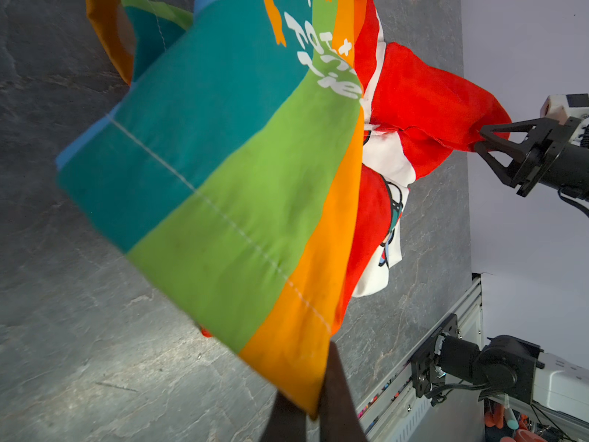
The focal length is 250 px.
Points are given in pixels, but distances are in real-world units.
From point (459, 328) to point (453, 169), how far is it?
338 millimetres

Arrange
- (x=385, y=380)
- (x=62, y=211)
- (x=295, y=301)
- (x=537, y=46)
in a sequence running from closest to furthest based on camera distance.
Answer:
(x=295, y=301), (x=62, y=211), (x=385, y=380), (x=537, y=46)

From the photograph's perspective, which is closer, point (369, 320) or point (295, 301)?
point (295, 301)

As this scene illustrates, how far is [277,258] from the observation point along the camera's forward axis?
2.61 inches

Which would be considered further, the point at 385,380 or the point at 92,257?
the point at 385,380

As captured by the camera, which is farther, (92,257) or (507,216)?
(507,216)

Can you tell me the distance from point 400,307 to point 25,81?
445 millimetres

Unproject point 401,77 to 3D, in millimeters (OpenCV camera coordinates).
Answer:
(135, -168, 303)

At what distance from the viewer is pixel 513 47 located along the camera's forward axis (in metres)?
0.545

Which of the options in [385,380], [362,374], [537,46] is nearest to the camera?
[362,374]

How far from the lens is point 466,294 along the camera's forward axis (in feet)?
1.925

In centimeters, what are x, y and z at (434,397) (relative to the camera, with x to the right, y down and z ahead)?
(26.6, 31.1, 45.8)

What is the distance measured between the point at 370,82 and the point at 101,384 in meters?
0.352

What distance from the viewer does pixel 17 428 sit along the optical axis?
5.47 inches

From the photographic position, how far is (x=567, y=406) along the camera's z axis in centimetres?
31.8

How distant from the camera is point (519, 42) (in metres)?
0.537

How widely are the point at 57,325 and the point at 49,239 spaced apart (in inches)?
1.79

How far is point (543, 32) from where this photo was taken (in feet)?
1.667

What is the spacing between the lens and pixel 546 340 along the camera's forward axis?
1.910ft

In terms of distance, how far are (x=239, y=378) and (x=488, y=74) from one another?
2.587 ft

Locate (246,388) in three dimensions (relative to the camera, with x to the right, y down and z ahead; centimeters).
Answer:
(-4.1, 13.6, 22.0)

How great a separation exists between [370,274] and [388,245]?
0.049 metres

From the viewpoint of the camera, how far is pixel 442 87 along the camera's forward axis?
312mm
